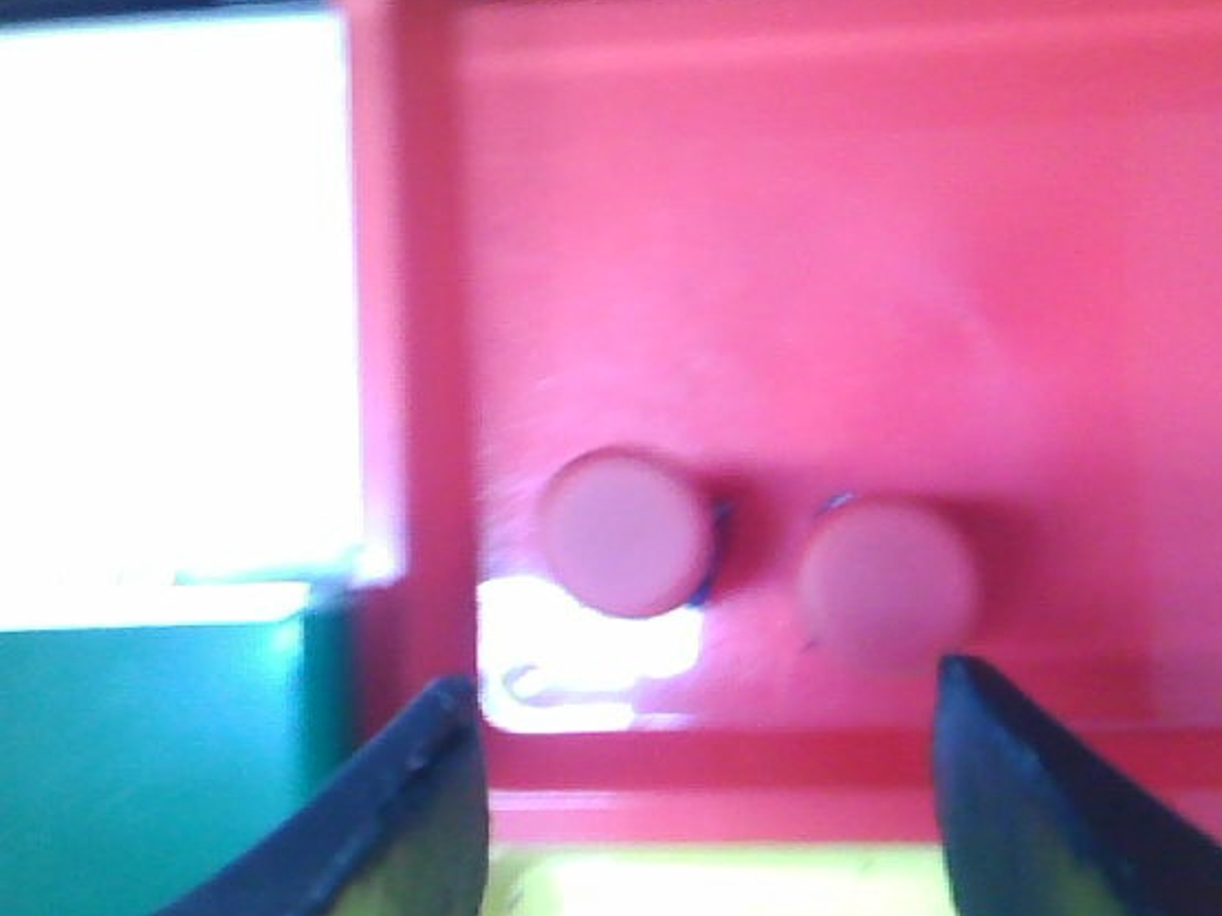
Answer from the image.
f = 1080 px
- width across the red button located at 624,518: 3.5 centimetres
- the red button located at 624,518 depth (from camera): 22.3 centimetres
